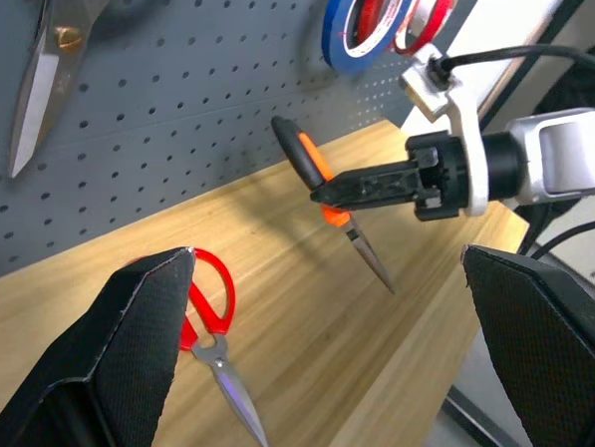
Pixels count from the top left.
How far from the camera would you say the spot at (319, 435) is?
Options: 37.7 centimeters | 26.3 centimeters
26.3 centimeters
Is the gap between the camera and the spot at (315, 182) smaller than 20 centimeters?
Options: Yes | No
No
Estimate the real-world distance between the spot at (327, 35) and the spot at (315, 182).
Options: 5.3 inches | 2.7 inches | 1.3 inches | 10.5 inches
5.3 inches
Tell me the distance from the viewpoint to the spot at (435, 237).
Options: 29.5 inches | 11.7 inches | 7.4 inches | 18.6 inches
18.6 inches
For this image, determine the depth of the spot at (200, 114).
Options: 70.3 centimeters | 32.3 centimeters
32.3 centimeters
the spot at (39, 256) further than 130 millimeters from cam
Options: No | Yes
Yes
